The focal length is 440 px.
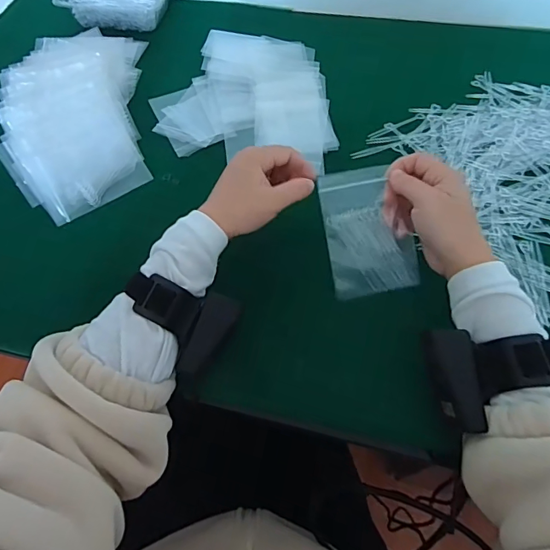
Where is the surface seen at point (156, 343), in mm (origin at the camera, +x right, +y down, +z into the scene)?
(-97, 51, 363)

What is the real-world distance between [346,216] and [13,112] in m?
0.400

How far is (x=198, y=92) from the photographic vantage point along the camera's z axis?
22.13 inches

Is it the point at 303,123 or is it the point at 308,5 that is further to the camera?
the point at 308,5

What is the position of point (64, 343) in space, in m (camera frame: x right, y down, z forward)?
(-0.172, 0.051, 0.358)

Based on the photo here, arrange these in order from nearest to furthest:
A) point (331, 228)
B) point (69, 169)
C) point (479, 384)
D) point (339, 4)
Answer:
point (479, 384) → point (331, 228) → point (69, 169) → point (339, 4)

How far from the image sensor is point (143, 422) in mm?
350

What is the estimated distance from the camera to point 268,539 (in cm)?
47.2

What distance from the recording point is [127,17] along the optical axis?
0.595 m

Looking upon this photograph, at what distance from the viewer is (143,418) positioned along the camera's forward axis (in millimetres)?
351

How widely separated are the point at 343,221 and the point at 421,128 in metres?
0.214

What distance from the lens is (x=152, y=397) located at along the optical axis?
1.178 ft

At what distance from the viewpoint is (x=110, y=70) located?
51.2cm

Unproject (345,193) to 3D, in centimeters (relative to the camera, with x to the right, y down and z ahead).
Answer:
(6.4, -8.1, 41.1)

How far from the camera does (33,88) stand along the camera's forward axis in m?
0.477

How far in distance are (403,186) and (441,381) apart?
0.163 m

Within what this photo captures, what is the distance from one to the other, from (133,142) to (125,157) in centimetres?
2.6

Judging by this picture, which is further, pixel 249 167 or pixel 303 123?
pixel 303 123

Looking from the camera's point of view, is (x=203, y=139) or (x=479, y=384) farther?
(x=203, y=139)

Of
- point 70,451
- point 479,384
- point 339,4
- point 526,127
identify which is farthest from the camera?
point 339,4

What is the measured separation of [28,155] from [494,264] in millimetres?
478

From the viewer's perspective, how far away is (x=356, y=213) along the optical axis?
0.417 m

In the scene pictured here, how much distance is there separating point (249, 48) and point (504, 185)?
0.367 metres
